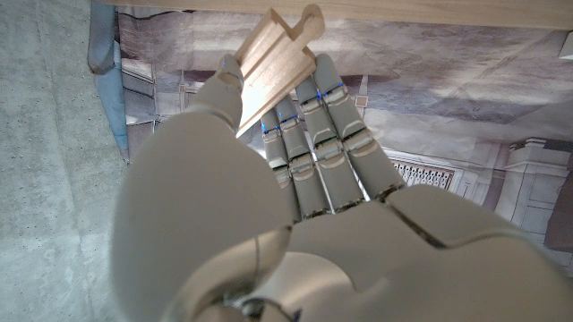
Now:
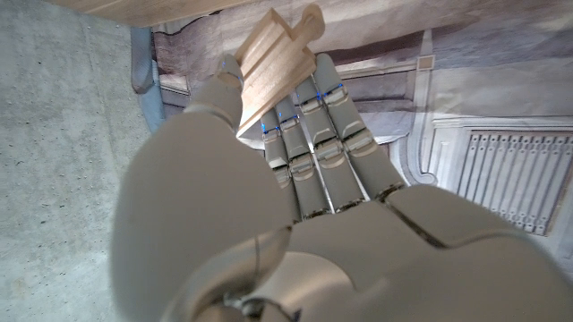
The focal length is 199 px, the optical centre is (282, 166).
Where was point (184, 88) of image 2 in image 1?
[149, 75]
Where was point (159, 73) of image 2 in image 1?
[122, 56]
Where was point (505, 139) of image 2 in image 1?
[408, 168]
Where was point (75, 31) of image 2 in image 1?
out of view
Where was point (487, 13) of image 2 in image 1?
[404, 73]
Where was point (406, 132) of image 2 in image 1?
hidden
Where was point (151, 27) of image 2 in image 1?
[116, 6]
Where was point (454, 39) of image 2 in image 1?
[382, 87]
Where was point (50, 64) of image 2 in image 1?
out of view
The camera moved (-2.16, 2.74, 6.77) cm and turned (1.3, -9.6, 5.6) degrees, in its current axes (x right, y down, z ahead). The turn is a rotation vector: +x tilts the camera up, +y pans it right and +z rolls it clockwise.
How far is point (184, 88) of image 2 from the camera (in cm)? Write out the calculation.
In image 1: (149, 75)
Lens distortion: small, but non-square pixels can throw off triangulation
Depth by eye ≈ 81.6 cm
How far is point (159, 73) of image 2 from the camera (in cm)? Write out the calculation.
In image 1: (122, 56)
Lens distortion: small, but non-square pixels can throw off triangulation
Depth by eye ≈ 79.5 cm
